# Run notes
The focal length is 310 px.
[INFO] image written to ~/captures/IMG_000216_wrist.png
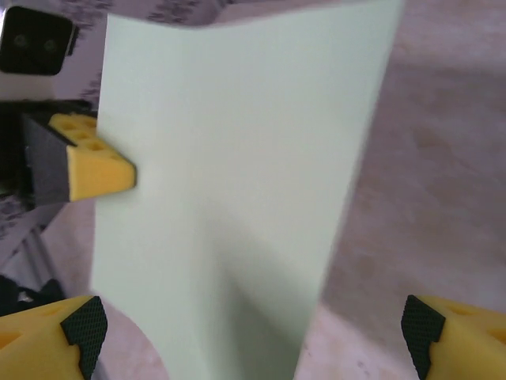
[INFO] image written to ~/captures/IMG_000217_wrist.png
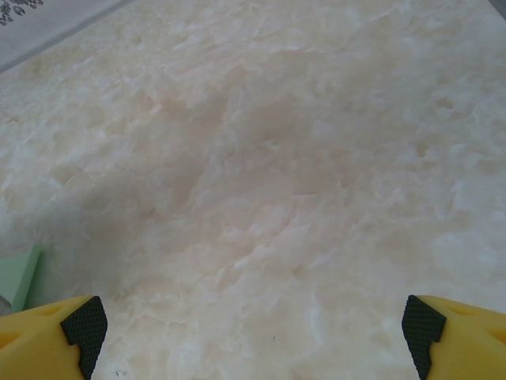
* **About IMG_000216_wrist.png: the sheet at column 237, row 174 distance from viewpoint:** 6in
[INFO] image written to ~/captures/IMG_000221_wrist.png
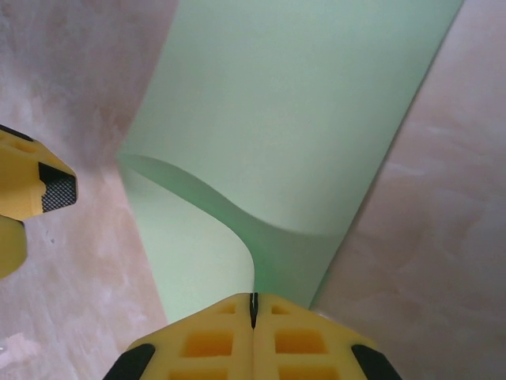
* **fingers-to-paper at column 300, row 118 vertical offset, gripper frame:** 2in up
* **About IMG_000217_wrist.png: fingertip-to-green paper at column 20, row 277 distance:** 15in
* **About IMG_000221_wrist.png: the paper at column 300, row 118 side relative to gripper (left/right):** right
